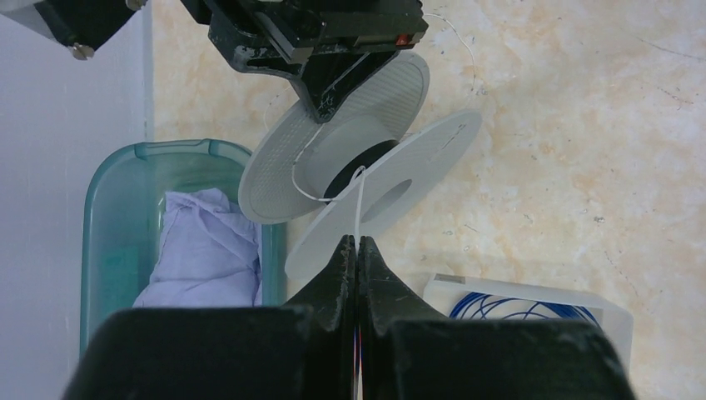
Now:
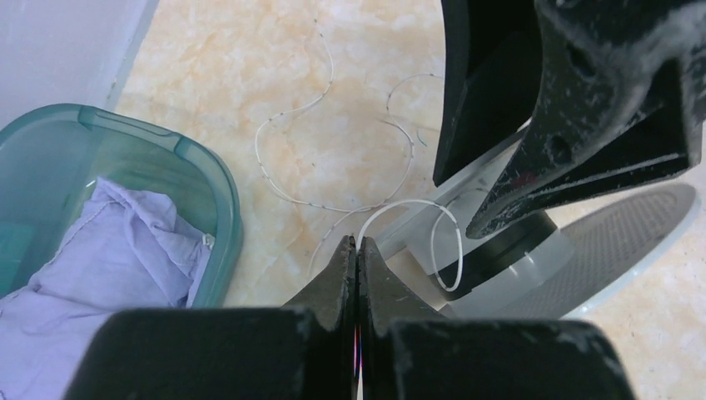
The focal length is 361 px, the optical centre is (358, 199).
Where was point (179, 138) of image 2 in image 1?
[209, 142]
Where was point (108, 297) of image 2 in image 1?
[204, 271]
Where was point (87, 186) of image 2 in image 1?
[158, 204]
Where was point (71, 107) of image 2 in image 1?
[127, 149]
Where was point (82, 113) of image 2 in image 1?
[136, 150]
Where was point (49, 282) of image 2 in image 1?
[163, 274]
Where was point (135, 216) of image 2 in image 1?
[200, 209]
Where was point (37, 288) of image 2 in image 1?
[157, 280]
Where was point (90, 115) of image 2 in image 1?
[142, 149]
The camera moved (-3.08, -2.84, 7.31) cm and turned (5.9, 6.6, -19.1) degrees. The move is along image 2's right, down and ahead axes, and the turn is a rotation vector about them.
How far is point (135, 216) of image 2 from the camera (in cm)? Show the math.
Same point in image 1: (200, 209)
Lens distortion: small
Without the rotation = (200, 209) rotated by (-5.9, -6.6, 19.1) degrees = (148, 185)
Parallax in y = 185 − 216 = -31 px
Pixels from centre = 185 − 199 = -14 px
Depth = (focal length × move down − pixels from centre × move ahead) / parallax = (361 × (-2.84) − (-14) × 7.31) / (-31) = (-1025.24 − (-102.34)) / (-31) = -922.9 / (-31) = 29.8 cm
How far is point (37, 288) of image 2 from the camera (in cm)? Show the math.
Same point in image 1: (157, 280)
Lens distortion: small
Without the rotation = (157, 280) rotated by (-5.9, -6.6, 19.1) degrees = (70, 242)
Parallax in y = 242 − 288 = -46 px
Pixels from centre = 242 − 199 = 43 px
Depth = (focal length × move down − pixels from centre × move ahead) / parallax = (361 × (-2.84) − 43 × 7.31) / (-46) = (-1025.24 − 314.33) / (-46) = -1339.57 / (-46) = 29.1 cm
